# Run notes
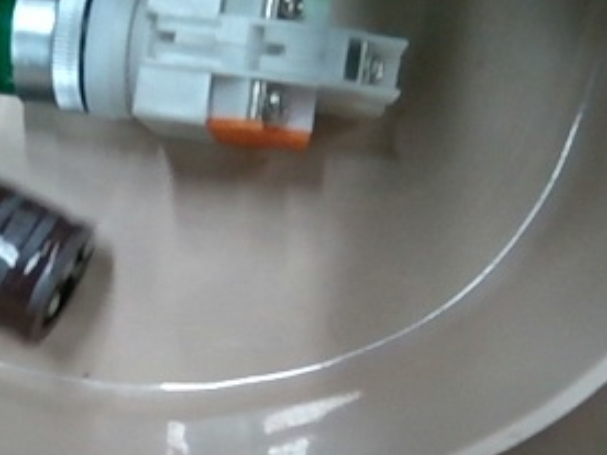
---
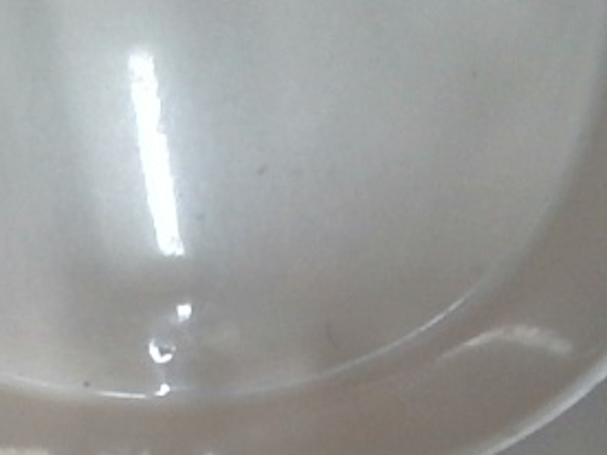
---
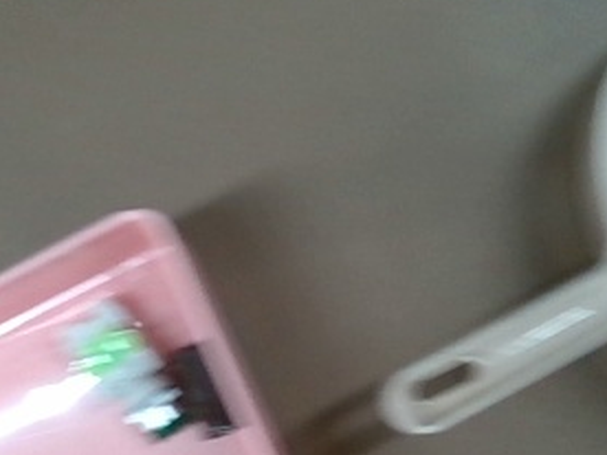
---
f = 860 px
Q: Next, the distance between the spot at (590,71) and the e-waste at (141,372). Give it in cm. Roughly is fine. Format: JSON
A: {"value_cm": 28}
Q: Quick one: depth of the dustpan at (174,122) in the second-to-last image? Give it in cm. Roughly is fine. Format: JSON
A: {"value_cm": 21}
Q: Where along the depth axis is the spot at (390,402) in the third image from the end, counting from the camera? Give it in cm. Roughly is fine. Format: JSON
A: {"value_cm": 18}
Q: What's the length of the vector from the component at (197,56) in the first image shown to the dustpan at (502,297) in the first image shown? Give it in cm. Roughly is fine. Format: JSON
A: {"value_cm": 9}
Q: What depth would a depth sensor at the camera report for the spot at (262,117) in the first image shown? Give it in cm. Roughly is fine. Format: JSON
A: {"value_cm": 18}
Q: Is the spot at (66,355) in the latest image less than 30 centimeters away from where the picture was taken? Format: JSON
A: {"value": false}
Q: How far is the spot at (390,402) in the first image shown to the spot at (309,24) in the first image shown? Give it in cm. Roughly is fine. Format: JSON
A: {"value_cm": 8}
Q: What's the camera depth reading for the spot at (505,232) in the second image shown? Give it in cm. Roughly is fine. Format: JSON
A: {"value_cm": 21}
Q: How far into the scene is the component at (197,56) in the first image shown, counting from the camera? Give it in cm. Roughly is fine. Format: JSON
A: {"value_cm": 18}
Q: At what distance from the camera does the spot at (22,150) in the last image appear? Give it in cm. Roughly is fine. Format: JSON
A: {"value_cm": 48}
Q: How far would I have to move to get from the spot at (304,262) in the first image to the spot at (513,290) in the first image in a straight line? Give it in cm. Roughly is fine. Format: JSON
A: {"value_cm": 5}
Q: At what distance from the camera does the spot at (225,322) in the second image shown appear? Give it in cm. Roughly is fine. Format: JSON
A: {"value_cm": 20}
